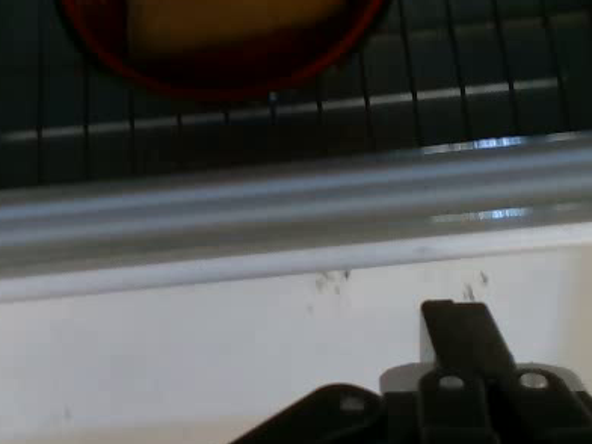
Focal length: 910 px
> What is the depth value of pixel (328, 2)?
43.8 cm
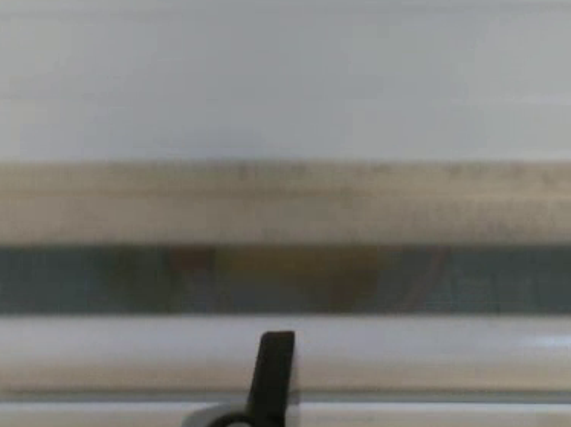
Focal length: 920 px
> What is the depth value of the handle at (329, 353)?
25.2 cm
